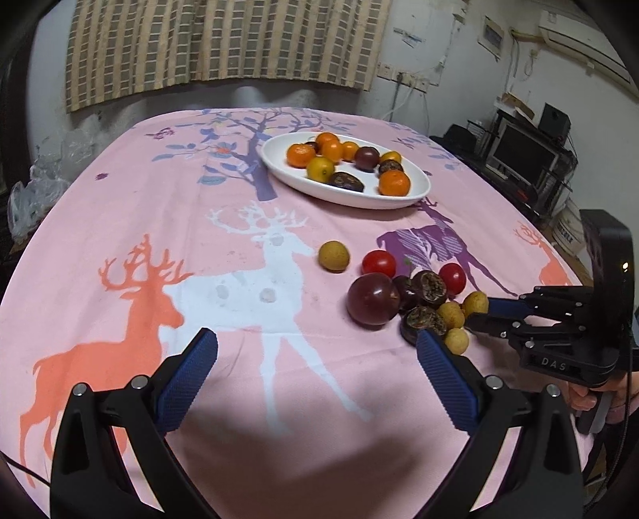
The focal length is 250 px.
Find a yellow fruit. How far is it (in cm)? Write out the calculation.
Position in the image: (334, 256)
Edges: (318, 254), (350, 258)
Apparent span = √((350 − 318)² + (258 − 254)²) = 32 px
Real span ≈ 2.8 cm
Distance from the camera = focal length × real span / apparent span = 250 × 2.8 / 32 = 21.9 cm
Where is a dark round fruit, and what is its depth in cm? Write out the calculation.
Position in the image: (374, 296)
Edges: (346, 299), (399, 299)
Apparent span = 399 − 346 = 53 px
Real span ≈ 3.8 cm
Distance from the camera = focal length × real span / apparent span = 250 × 3.8 / 53 = 17.9 cm
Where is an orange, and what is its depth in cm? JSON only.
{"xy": [393, 181], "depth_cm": 29.6}
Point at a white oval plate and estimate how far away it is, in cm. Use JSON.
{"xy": [274, 150], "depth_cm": 34.5}
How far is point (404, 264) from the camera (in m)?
0.237
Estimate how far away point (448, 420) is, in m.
0.127
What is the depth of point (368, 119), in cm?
69.5
